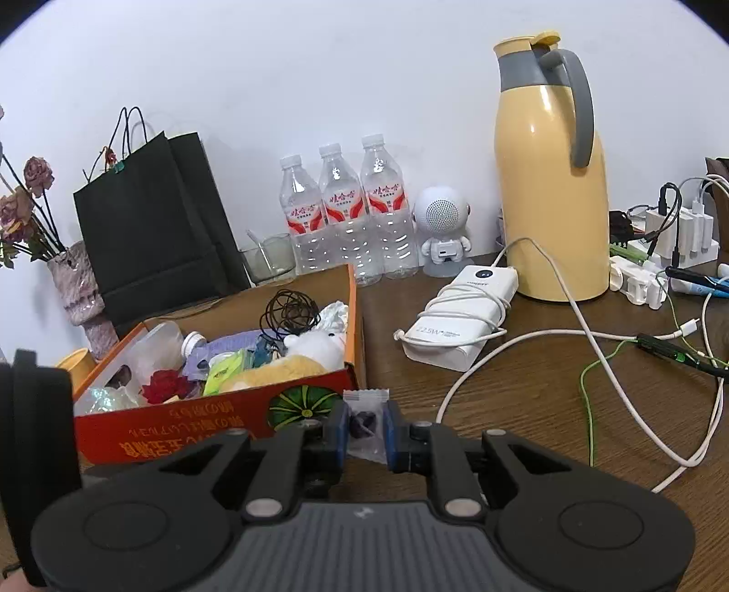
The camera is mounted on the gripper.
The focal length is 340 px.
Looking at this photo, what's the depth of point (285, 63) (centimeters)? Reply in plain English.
Looks like 40.3 centimetres.
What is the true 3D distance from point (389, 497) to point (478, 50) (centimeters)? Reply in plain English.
They're about 60.6 centimetres apart.
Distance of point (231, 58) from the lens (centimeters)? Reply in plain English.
Around 39.1 centimetres.
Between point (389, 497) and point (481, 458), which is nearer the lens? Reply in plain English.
Going with point (481, 458).
